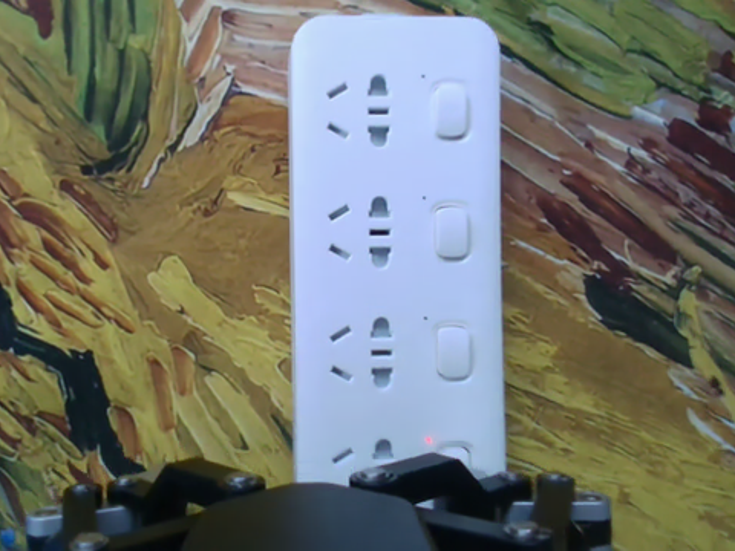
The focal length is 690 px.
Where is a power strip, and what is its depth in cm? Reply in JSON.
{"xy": [394, 75], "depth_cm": 23.6}
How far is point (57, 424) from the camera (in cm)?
25.6
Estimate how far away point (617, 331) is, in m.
0.274
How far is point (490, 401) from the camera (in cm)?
24.1
